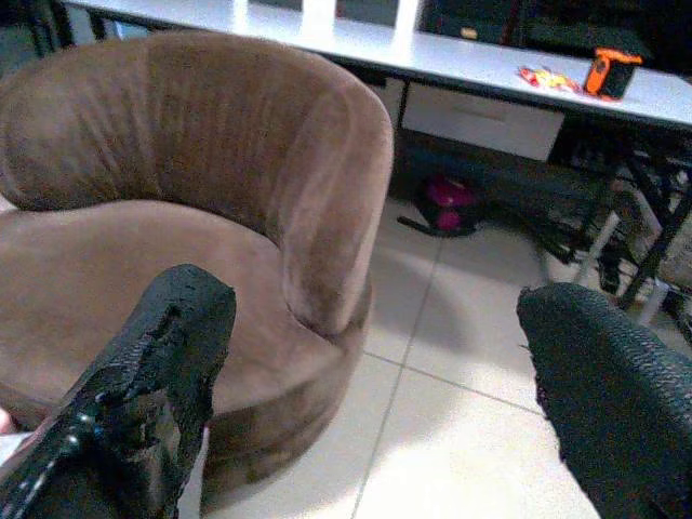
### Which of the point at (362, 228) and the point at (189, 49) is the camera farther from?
The point at (189, 49) is farther.

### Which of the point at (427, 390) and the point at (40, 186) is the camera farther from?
The point at (427, 390) is farther.

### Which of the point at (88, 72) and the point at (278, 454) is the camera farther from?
The point at (88, 72) is farther.

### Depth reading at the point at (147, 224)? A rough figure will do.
Around 0.92 m.

